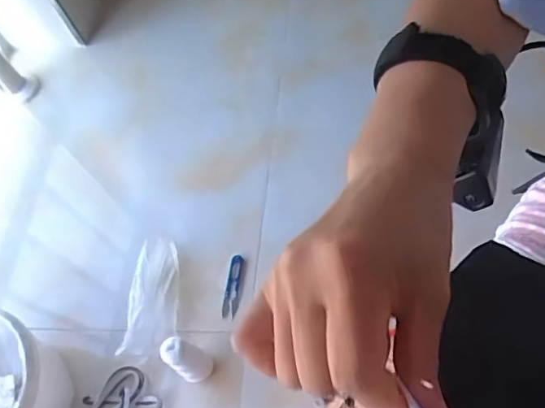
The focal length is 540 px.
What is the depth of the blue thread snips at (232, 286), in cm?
84.9
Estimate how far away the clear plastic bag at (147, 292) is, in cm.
82.8
